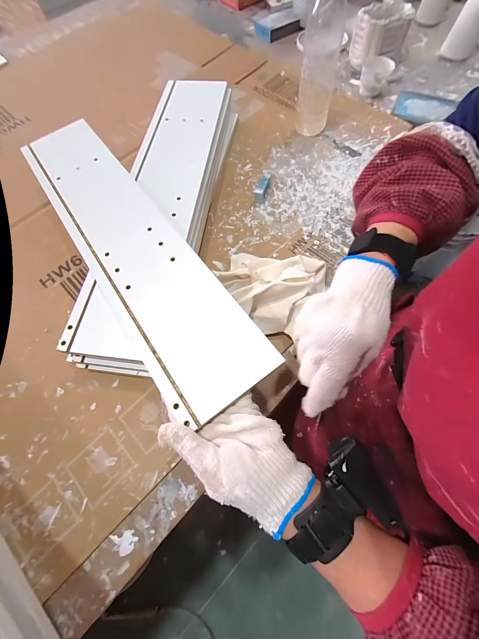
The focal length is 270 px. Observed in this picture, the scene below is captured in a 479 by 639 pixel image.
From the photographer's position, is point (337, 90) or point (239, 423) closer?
point (239, 423)

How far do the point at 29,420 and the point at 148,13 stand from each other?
3.556ft

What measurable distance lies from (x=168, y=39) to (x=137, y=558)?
1.16 metres

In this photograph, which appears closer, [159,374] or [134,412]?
[159,374]

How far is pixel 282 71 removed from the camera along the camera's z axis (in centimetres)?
61.2

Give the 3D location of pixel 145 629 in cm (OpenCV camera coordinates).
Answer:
(-29.1, 96.4, 82.4)

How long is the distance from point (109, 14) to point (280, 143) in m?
0.74

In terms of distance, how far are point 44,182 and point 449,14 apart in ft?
3.63

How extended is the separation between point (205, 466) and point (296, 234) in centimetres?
36.1

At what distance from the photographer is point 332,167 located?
492mm

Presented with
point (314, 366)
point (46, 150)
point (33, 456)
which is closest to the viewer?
point (314, 366)

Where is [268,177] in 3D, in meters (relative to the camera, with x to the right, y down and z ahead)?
(0.050, -0.245, 0.459)

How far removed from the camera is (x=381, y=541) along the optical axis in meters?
0.21

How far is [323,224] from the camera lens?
17.41 inches

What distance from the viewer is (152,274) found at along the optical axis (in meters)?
0.33

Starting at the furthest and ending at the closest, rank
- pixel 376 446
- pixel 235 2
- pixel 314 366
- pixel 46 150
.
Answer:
pixel 235 2 → pixel 46 150 → pixel 376 446 → pixel 314 366

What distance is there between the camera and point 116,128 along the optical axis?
21.79 inches

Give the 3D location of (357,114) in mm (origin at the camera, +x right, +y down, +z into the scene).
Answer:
(242, -420, 543)

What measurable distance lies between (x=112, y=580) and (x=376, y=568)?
264 millimetres

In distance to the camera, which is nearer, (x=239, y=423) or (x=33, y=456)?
(x=239, y=423)

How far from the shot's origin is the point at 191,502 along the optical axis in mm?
300

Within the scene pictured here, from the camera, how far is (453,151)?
0.23 meters

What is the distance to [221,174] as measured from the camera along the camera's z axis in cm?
49.2
